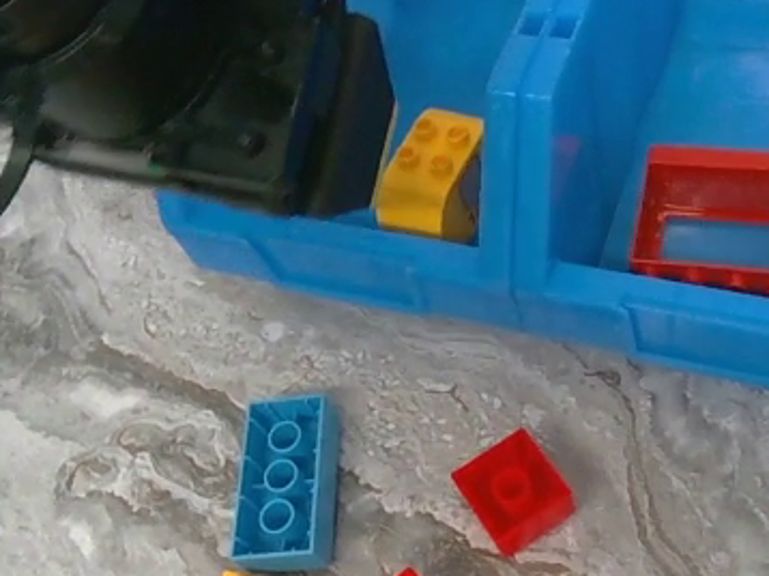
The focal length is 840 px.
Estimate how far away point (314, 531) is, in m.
0.297
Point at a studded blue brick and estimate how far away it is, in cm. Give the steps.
Pixel: (288, 471)
Edge pixels: (281, 570), (293, 399)
Size in the image = √((293 - 281)² + (570 - 399)²) = 171 px
Physical size ≈ 6.6 cm
Depth = focal length · physical size / size in the image = 840 · 6.6 / 171 = 32.4 cm
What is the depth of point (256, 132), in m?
0.202
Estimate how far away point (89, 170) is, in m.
0.218
